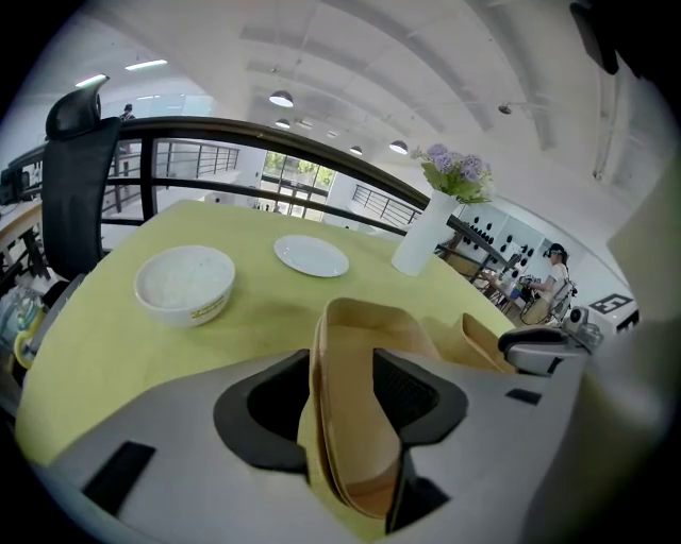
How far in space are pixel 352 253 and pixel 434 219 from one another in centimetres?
23.0

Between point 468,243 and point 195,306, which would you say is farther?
point 468,243

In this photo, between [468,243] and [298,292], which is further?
[468,243]

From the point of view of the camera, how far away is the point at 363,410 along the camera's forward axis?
113mm

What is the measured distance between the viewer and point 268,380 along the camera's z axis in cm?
5.4

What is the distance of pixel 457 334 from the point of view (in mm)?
221

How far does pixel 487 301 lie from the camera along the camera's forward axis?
1.868 feet

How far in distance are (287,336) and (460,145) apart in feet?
17.451

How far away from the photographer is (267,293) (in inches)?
7.84

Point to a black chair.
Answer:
[76,180]

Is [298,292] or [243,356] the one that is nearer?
[243,356]

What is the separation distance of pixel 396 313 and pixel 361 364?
0.197 feet

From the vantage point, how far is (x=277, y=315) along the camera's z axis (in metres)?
0.179

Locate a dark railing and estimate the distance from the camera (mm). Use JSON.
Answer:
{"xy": [266, 137], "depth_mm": 410}

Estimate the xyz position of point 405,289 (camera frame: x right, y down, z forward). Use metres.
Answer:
(0.148, 0.044, 0.356)

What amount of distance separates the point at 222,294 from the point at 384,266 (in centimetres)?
37.2

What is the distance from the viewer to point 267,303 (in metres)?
0.186

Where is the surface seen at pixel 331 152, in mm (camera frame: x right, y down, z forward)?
(-38, -428, 503)

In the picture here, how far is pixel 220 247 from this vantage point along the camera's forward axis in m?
0.235
